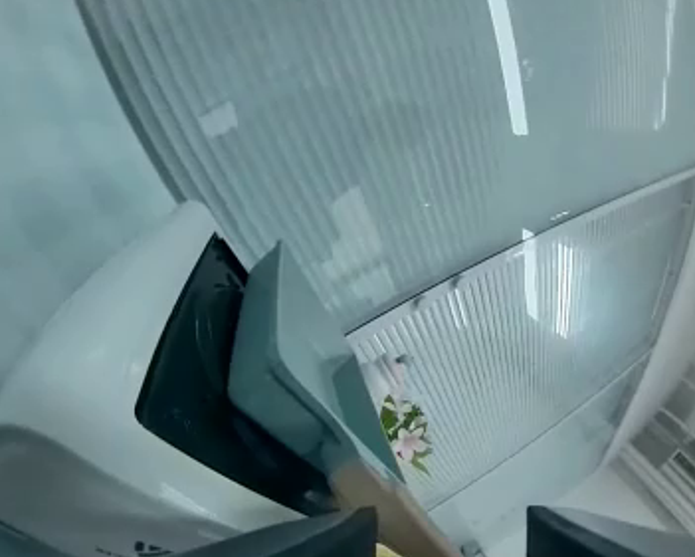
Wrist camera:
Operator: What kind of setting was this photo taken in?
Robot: Indoors, near ribbed glass panels
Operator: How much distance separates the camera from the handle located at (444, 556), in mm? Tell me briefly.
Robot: 81mm from the camera.
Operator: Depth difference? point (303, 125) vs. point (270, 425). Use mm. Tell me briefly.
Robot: Point (303, 125) is farther by 339mm.
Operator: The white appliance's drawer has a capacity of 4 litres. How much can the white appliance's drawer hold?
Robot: The drawer can hold 4 litres.
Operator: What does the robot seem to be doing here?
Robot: Opening or closing an appliance drawer
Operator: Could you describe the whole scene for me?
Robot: A white appliance with a dark opening has a grey-green drawer sticking out, with a tan handle on its front. Behind it are ribbed, glossy glass panels reflecting bright lights, and pink flowers with green leaves are visible nearby. Two dark gripper tips show at the bottom edge.
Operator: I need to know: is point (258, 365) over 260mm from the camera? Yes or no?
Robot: no
